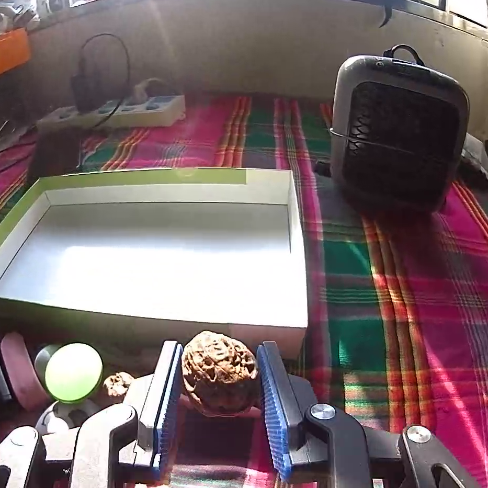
- Which of these two is further from the camera: the wrinkled brown walnut @ <219, 369>, the green lid @ <75, 369>?
[A] the wrinkled brown walnut [B] the green lid
- [B]
- need width of the wrinkled brown walnut @ <219, 369>
[A] 1.2 centimeters [B] 5.1 centimeters [C] 2.5 centimeters [D] 10.4 centimeters
- [C]
